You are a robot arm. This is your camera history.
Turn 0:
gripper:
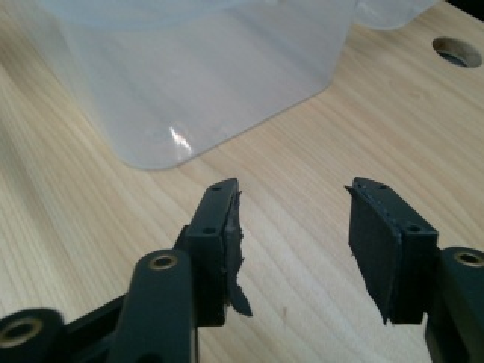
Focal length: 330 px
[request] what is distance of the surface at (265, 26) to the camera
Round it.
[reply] 7 in
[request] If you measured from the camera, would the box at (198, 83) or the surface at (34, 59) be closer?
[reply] the box at (198, 83)
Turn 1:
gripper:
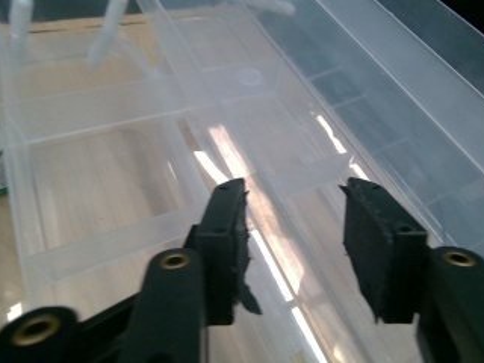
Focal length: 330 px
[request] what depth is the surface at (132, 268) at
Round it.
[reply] 11 in
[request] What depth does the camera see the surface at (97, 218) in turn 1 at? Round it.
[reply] 12 in
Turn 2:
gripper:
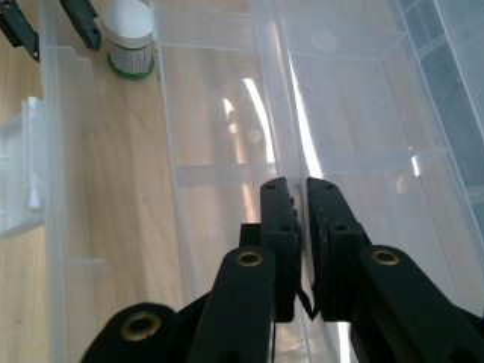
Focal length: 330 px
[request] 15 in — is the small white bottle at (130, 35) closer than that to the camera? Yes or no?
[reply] yes
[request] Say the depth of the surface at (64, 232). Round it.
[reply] 7 in
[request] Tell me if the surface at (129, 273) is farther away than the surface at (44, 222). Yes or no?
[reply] yes
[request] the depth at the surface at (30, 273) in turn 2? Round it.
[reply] 10 in
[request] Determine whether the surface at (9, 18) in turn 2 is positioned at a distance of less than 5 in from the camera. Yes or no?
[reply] no
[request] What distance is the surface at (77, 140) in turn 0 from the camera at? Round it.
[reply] 8 in
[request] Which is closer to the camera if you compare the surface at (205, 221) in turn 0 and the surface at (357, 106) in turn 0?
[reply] the surface at (205, 221) in turn 0
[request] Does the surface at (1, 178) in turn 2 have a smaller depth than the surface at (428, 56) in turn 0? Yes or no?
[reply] yes
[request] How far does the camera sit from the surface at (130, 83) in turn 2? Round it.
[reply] 12 in
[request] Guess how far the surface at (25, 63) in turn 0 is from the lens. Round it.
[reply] 9 in
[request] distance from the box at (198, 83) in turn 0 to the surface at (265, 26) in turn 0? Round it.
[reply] 2 in
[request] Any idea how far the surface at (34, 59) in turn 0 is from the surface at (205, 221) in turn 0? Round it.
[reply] 9 in
